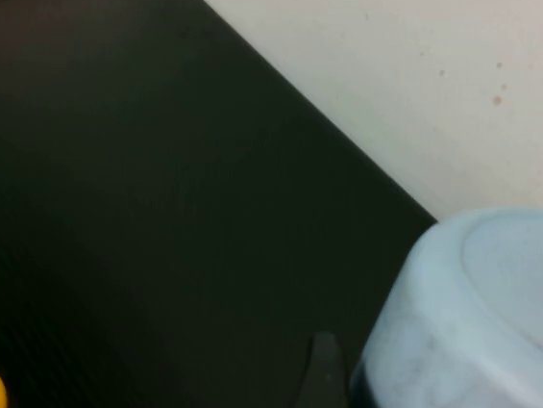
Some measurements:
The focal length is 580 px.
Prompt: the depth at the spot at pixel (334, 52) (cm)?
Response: 44.3 cm

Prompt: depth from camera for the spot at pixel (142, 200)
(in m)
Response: 0.387 m

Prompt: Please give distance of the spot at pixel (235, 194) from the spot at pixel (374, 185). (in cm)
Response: 10.7 cm

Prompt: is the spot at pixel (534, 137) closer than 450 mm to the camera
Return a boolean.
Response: true

